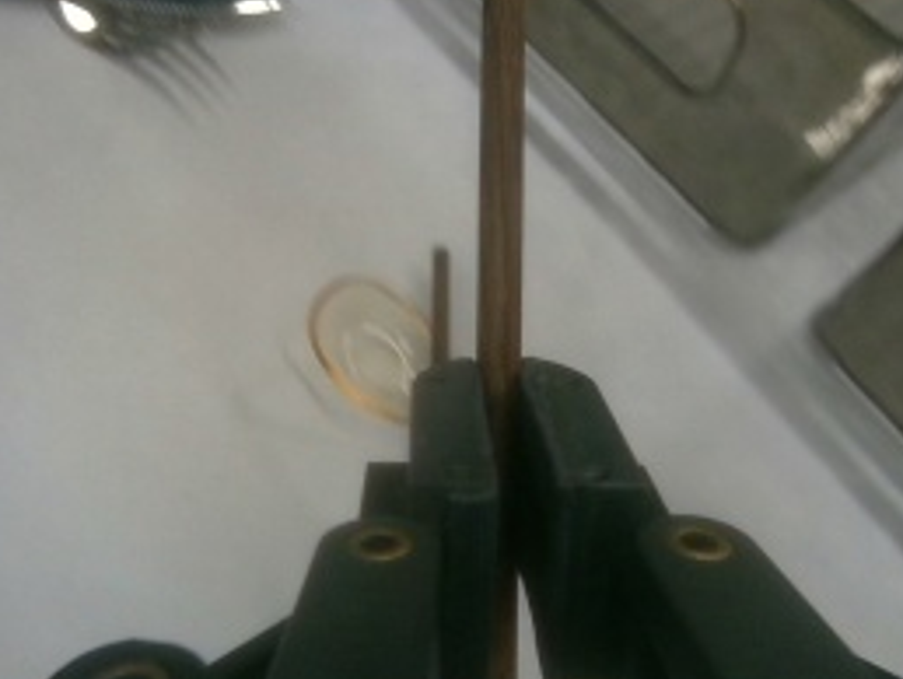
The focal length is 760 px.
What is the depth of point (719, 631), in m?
0.057
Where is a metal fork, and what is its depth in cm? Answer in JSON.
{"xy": [148, 29], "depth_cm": 23.4}
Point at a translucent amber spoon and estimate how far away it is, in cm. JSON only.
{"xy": [372, 348], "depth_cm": 19.8}
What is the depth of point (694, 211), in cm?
22.4
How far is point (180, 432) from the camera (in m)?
0.185
